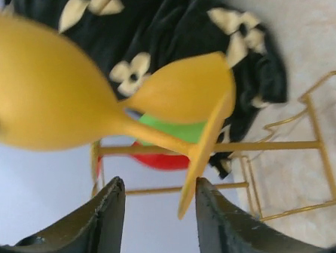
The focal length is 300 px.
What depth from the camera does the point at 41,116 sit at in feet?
0.511

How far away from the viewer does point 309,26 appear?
0.468 m

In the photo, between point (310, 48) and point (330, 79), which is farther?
point (310, 48)

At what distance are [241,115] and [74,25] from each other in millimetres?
390

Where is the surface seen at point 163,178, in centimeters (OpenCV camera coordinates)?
(-1.1, 13.5, 75.4)

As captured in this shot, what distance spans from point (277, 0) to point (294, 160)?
28.6cm

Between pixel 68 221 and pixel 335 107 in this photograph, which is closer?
pixel 68 221

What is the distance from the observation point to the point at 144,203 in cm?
71.7

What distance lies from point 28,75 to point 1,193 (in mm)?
617

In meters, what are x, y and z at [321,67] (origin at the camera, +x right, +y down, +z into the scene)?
(0.226, -0.087, 0.445)

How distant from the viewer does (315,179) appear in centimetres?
46.5

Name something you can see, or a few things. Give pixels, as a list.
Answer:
- gold wine glass rack (275, 147)

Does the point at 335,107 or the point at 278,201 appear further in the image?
the point at 278,201

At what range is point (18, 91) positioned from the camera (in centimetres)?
15.2

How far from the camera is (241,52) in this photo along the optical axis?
56.9 centimetres

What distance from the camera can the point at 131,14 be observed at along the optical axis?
58.8 centimetres

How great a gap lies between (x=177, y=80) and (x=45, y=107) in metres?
0.199

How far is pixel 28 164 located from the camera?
2.270 ft
